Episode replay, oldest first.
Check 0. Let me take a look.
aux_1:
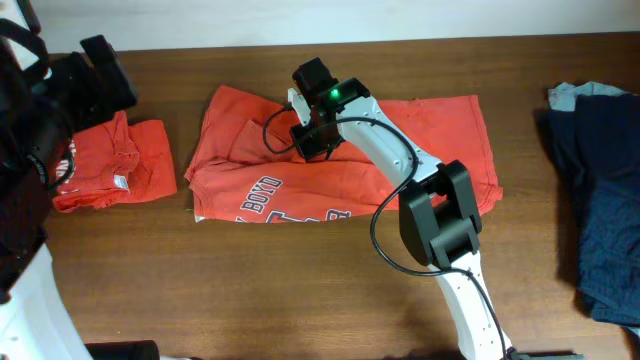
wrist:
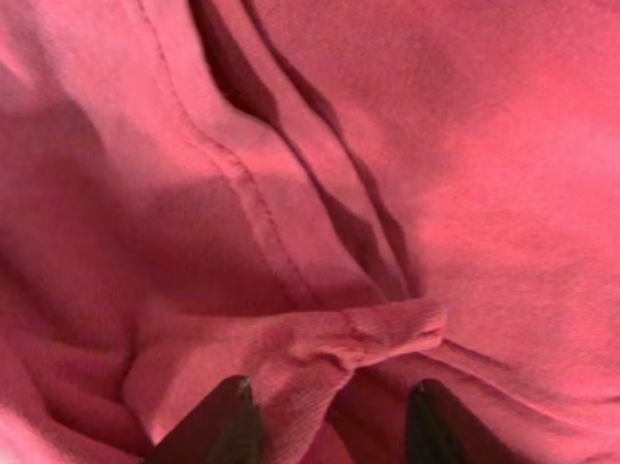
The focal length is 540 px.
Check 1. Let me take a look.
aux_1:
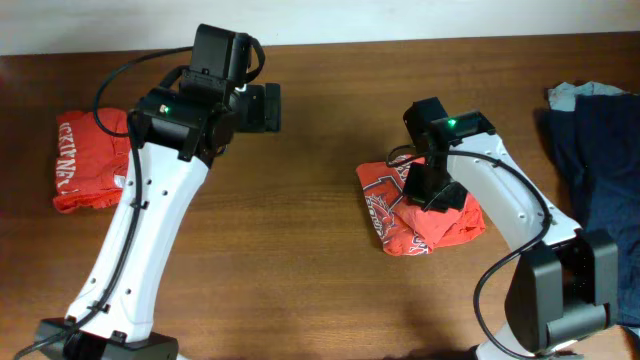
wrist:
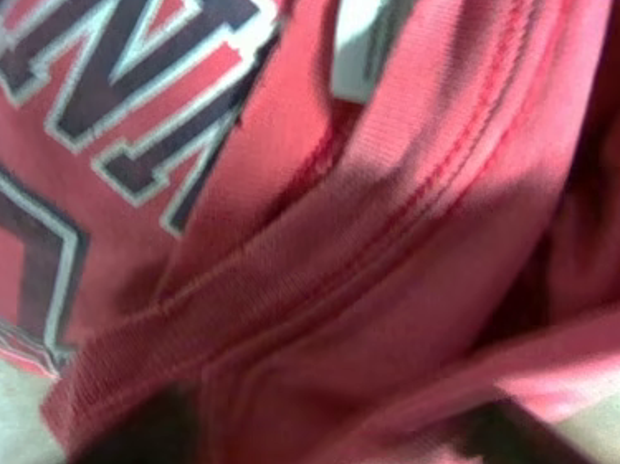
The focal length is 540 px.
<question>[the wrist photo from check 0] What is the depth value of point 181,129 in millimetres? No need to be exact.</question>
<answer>Around 127 millimeters</answer>
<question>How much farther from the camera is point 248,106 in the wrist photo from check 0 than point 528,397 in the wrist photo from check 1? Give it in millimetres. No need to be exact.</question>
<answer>33 millimeters</answer>
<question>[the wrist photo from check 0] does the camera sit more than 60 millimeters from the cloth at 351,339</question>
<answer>Yes</answer>
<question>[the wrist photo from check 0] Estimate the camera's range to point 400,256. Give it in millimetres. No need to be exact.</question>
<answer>Around 127 millimeters</answer>
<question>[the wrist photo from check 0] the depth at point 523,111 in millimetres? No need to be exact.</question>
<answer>Around 116 millimeters</answer>
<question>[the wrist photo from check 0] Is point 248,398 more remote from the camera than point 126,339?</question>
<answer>No</answer>
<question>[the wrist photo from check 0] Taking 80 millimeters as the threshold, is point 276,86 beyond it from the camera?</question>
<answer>Yes</answer>
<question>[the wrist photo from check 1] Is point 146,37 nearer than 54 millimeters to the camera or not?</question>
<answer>No</answer>
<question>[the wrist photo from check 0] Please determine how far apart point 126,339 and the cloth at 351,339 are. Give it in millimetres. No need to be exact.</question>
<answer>Around 59 millimeters</answer>
